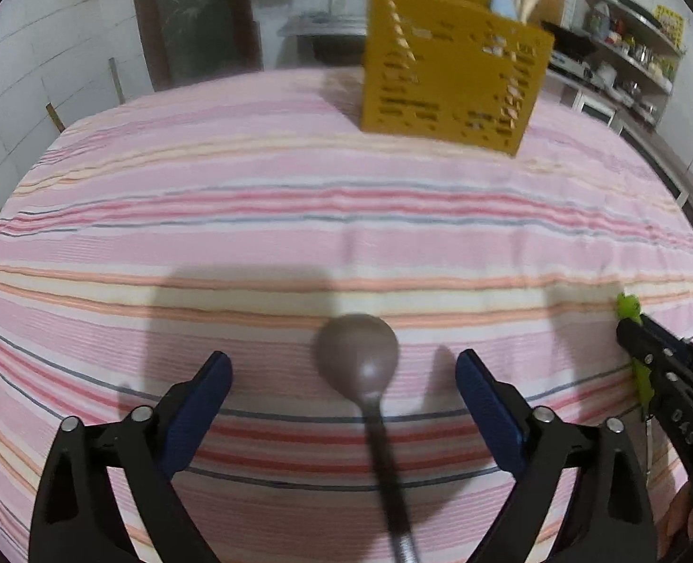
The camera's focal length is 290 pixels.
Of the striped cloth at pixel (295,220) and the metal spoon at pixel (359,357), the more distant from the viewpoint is the striped cloth.
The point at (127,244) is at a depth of 150 millimetres.
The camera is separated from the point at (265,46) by 1049 millimetres.
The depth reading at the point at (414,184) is 183 millimetres.
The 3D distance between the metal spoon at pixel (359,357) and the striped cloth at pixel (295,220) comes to 87 millimetres.
